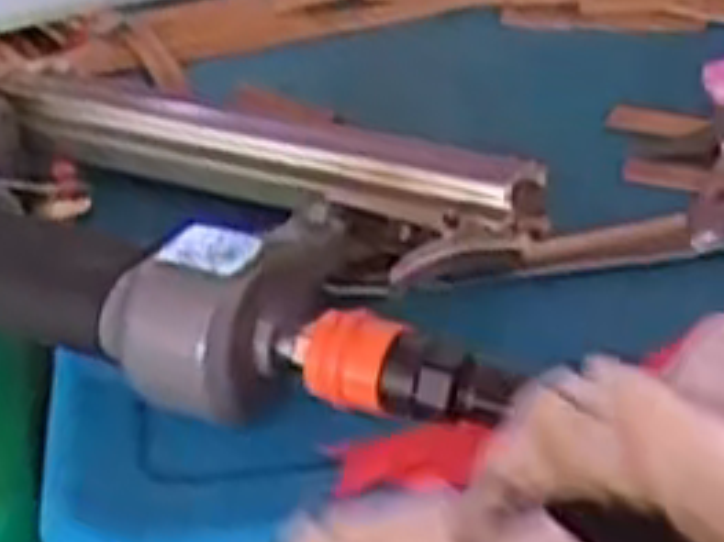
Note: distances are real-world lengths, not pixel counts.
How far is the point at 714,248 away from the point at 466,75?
121mm

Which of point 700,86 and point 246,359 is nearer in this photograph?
point 246,359

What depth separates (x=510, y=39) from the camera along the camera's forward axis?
25.08 inches

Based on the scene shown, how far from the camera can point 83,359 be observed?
1.650 feet

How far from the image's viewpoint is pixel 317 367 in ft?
1.514

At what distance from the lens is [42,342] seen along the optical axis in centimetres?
51.1

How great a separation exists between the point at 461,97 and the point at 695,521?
38.3 centimetres

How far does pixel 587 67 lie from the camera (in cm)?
59.9

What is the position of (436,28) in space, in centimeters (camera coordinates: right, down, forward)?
(2.9, -9.3, 65.2)

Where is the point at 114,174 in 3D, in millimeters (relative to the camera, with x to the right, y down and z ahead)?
(-86, -33, 585)

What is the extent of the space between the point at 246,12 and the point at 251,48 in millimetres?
19

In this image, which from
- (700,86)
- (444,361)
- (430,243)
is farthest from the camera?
(700,86)

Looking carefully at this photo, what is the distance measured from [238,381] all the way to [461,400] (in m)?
0.063

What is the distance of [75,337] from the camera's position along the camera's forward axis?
1.647ft

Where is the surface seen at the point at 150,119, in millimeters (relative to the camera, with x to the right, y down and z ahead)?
(-73, -52, 583)

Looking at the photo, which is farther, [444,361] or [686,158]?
[686,158]

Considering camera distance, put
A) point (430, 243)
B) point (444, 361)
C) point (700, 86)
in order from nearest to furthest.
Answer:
point (444, 361), point (430, 243), point (700, 86)

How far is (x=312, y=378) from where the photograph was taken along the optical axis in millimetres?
464

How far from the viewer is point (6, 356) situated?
521 mm

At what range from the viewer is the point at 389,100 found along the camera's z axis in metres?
0.630

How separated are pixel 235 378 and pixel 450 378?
0.060m
